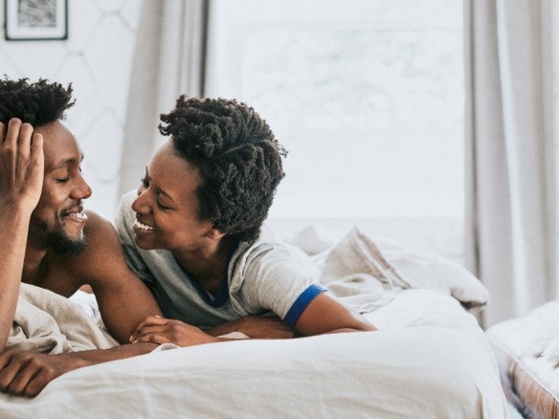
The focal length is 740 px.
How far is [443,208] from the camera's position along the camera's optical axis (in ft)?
11.8

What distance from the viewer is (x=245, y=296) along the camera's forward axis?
1680 mm

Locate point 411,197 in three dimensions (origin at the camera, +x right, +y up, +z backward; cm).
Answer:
(64, 6, -364)

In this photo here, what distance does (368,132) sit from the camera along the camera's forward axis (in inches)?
144

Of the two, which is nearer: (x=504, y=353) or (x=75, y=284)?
(x=75, y=284)

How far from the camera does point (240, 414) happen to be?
1.06m

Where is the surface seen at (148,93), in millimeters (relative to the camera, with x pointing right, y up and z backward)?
(-632, 563, -3537)

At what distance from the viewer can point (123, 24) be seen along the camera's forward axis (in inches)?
141

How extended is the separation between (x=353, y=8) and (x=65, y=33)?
142cm

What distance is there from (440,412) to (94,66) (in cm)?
295

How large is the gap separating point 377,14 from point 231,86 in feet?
2.64

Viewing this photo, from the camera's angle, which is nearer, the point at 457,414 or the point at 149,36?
the point at 457,414

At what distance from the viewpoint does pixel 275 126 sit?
12.2 ft

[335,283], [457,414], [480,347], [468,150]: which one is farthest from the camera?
[468,150]

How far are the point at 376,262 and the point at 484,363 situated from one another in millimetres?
1119

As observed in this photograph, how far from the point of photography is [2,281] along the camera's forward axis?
131 cm

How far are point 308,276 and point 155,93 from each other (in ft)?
7.02

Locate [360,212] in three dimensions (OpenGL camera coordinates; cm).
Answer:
(39, -2, -357)

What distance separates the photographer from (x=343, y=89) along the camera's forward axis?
3675 mm

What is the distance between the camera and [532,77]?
10.8ft

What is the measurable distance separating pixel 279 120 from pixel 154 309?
2.16 metres

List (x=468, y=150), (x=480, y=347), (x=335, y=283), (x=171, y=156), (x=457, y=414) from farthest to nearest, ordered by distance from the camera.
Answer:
(x=468, y=150), (x=335, y=283), (x=171, y=156), (x=480, y=347), (x=457, y=414)

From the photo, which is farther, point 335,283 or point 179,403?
point 335,283
